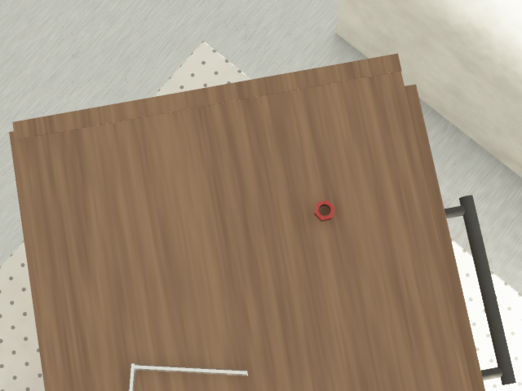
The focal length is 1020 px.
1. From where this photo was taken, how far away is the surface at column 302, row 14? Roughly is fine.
~1836mm
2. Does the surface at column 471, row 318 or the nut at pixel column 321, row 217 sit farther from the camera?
The surface at column 471, row 318
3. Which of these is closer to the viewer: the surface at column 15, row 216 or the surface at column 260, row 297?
The surface at column 260, row 297
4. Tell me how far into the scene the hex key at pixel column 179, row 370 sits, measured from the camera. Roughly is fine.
~690mm
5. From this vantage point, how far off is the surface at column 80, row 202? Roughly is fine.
~718mm
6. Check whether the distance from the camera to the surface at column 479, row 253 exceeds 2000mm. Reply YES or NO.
NO
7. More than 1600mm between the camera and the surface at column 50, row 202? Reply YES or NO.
NO
